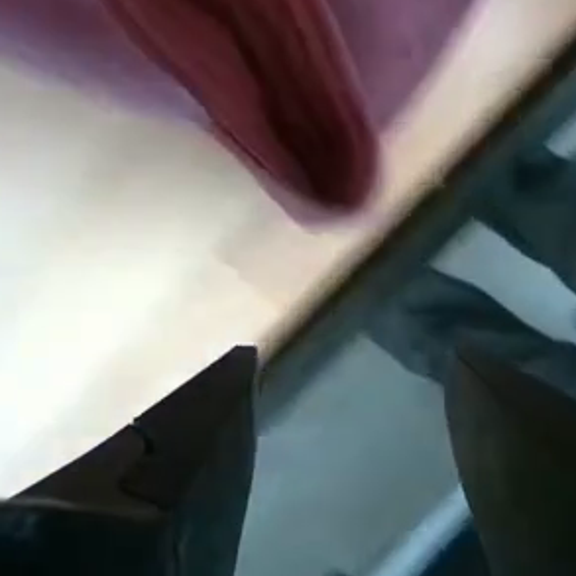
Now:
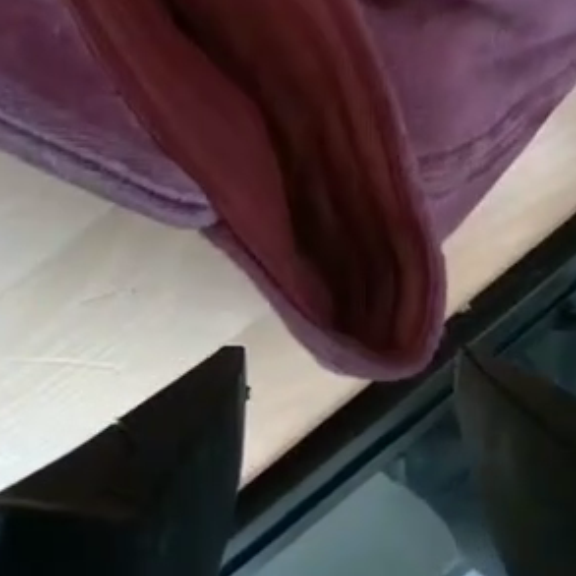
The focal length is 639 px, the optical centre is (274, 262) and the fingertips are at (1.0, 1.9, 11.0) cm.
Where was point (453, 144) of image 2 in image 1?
[396, 42]
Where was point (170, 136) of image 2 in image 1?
[167, 63]
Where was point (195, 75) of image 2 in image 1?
[187, 21]
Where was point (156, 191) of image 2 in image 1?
[165, 105]
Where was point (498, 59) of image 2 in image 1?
out of view
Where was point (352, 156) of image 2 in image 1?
[306, 64]
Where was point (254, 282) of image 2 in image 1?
[245, 164]
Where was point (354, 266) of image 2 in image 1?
[322, 146]
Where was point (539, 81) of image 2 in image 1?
out of view
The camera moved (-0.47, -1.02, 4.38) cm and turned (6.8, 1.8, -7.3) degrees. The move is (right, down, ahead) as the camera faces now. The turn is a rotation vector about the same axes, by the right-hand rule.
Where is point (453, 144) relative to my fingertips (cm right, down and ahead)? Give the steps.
Match in image 1: (396, 42)
Lens distortion: small
With the camera's turn undone = (396, 42) rotated by (-6.8, -1.8, 7.3) degrees = (393, 140)
Parallax in x = 393 − 453 = -60 px
Pixels from centre = 393 − 274 = 119 px
Depth = (focal length × move right − pixels from centre × move ahead) / parallax = (639 × (-0.47) − 119 × 4.38) / (-60) = (-300.33 − 521.22) / (-60) = -821.55 / (-60) = 13.7 cm
Right of the camera = (x − centre x) × depth / focal length = (453 − 274) × 13.7 / 639 = 3.8 cm
Down from the camera = (y − centre y) × depth / focal length = (144 − 262) × 13.7 / 639 = -2.5 cm
Offset = (right, down, depth) − fingertips = (3.8, -2.5, 13.7) − (1.0, 1.9, 11.0) = (2.8, -4.4, 2.7) cm
Between the fingers? no
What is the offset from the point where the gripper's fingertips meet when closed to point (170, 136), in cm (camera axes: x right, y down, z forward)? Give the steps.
Match in image 1: (167, 63)
Lens distortion: small
With the camera's turn undone = (167, 63) rotated by (-6.8, -1.8, 7.3) degrees = (171, 130)
Parallax in y = 130 − 136 = -6 px, too small to triangulate
Estimated depth ≈ 9.5 cm
Right of the camera = (x − centre x) × depth / focal length = (170 − 274) × 9.5 / 639 = -1.5 cm
Down from the camera = (y − centre y) × depth / focal length = (136 − 262) × 9.5 / 639 = -1.9 cm
Offset = (right, down, depth) − fingertips = (-1.5, -1.9, 9.5) − (1.0, 1.9, 11.0) = (-2.5, -3.8, -1.5) cm
Between the fingers? no
